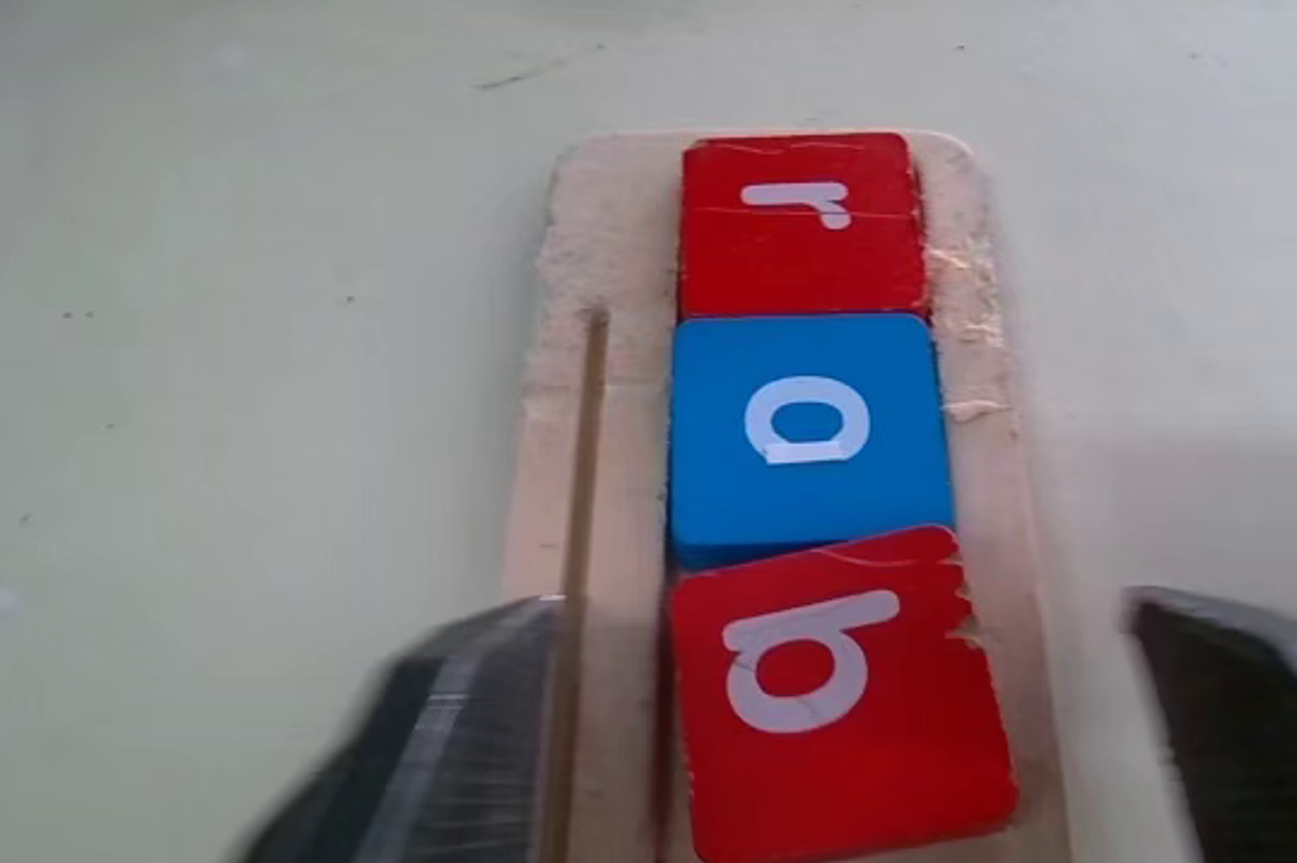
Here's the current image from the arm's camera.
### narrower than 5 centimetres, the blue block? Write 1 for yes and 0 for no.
1

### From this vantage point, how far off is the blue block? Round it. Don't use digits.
ten centimetres

